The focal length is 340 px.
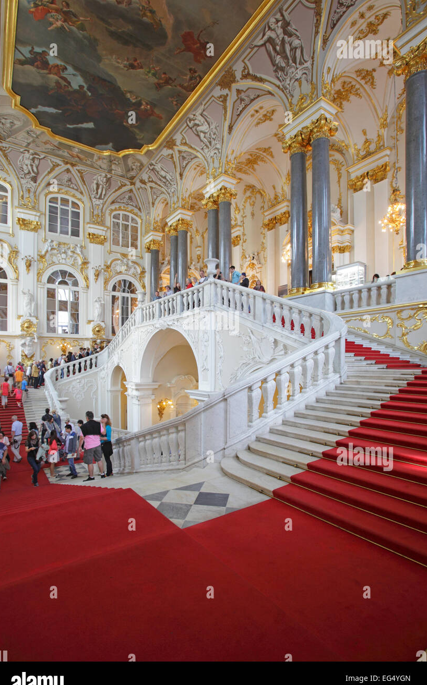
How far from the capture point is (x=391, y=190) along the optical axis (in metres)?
13.5

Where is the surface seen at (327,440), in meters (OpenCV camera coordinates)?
(1.37, 1.18, 4.10)

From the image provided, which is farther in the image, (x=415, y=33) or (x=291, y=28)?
(x=291, y=28)

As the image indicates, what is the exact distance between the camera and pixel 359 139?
14253 mm

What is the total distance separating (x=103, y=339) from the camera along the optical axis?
20.5 metres

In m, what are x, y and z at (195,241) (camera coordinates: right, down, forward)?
(-1.28, -7.13, 24.00)

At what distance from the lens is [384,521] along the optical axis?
8.81 feet

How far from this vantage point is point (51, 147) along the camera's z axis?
19.0 metres

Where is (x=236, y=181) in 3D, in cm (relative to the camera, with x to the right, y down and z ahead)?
(101, -704, 1496)

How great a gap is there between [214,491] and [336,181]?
16323 mm

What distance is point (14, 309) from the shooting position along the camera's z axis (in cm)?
1809

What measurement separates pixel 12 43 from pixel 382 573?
19292 mm

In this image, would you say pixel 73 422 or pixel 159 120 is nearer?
pixel 73 422

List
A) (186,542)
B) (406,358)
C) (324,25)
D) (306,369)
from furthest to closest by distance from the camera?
(324,25) → (406,358) → (306,369) → (186,542)

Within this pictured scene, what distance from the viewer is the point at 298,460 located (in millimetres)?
3871

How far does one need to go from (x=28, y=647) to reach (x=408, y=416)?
13.8ft

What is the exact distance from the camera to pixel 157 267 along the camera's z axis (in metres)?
22.4

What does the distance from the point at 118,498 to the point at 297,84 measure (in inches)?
514

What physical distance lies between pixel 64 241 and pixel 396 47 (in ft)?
58.6

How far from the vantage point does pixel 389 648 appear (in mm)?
1643

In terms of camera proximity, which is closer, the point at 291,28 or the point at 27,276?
the point at 291,28

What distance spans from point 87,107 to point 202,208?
9.18 m

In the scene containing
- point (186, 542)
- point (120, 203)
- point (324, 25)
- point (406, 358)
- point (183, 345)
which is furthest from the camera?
point (120, 203)
